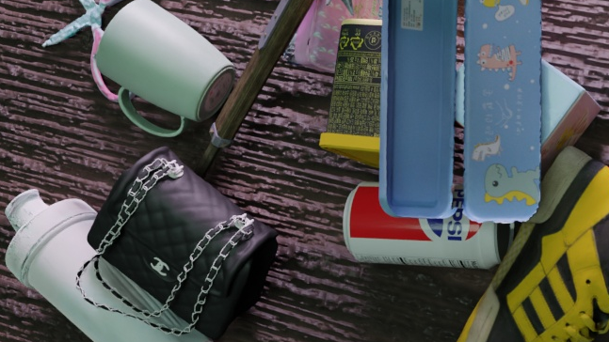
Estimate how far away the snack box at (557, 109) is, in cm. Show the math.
Edges: (457, 65), (582, 133)
Actual size ≈ 11.4 cm
Apparent size = √((582 − 457)² + (133 − 65)²) = 142 px
Focal length ≈ 860 px
Depth = focal length × actual size ÷ apparent size = 860 × 11.4 ÷ 142 = 69.0 cm
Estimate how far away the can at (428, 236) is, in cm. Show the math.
Edges: (343, 211), (501, 259)
Actual size ≈ 13.9 cm
Apparent size = √((501 − 343)² + (259 − 211)²) = 165 px
Depth = focal length × actual size ÷ apparent size = 860 × 13.9 ÷ 165 = 72.4 cm
